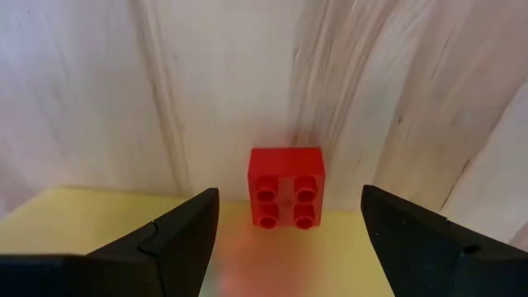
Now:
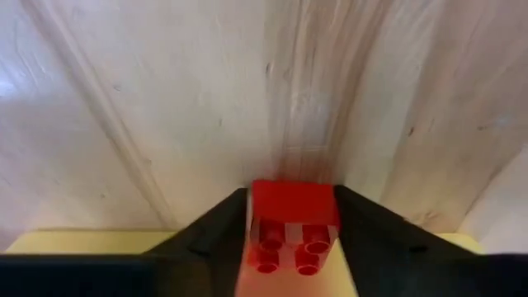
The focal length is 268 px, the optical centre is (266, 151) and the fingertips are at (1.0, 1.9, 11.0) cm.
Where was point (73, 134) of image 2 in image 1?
[126, 95]
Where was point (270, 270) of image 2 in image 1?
[271, 225]
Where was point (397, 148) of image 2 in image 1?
[388, 135]
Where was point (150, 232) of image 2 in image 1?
[163, 197]
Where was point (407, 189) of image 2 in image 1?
[395, 174]
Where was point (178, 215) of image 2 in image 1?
[194, 183]
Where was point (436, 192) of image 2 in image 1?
[418, 180]
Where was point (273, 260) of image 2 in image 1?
[272, 213]
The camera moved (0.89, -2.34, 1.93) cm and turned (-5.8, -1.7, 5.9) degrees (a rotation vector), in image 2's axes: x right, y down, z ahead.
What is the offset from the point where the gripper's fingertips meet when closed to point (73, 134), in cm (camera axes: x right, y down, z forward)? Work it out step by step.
In image 1: (126, 95)
Lens distortion: small
Without the rotation = (126, 95) rotated by (5.8, 1.7, -5.9) degrees = (126, 82)
Disparity in x = 126 - 73 = 53 px
Pixels from centre = 126 - 266 = -140 px
Depth = (focal length * move right - pixels from centre * move ahead) / disparity = (268 * 0.89 - (-140) * 1.93) / 53 = (238.52 - (-270.2)) / 53 = 508.72 / 53 = 9.6 cm
Right of the camera = (x - centre x) * depth / focal length = (73 - 266) * 9.6 / 268 = -6.9 cm
Down from the camera = (y - centre y) * depth / focal length = (134 - 151) * 9.6 / 268 = -0.6 cm
From the fingertips = (right, down, depth) - fingertips = (-6.9, -0.6, 9.6) - (1.0, 1.9, 11.0) = (-7.9, -2.5, -1.4) cm
Between the fingers? no
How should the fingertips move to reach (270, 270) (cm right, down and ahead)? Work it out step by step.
In image 1: (271, 225)
Lens distortion: small
Without the rotation = (271, 225) rotated by (5.8, 1.7, -5.9) degrees = (285, 195)
Disparity in y = 195 - 270 = -75 px
Pixels from centre = 195 - 151 = 44 px
Depth = (focal length * move down - pixels from centre * move ahead) / disparity = (268 * (-2.34) - 44 * 1.93) / (-75) = (-627.12 - 84.92) / (-75) = -712.04 / (-75) = 9.5 cm
Right of the camera = (x - centre x) * depth / focal length = (270 - 266) * 9.5 / 268 = 0.1 cm
Down from the camera = (y - centre y) * depth / focal length = (270 - 151) * 9.5 / 268 = 4.2 cm
From the fingertips = (right, down, depth) - fingertips = (0.1, 4.2, 9.5) - (1.0, 1.9, 11.0) = (-0.9, 2.3, -1.5) cm
Between the fingers? maybe
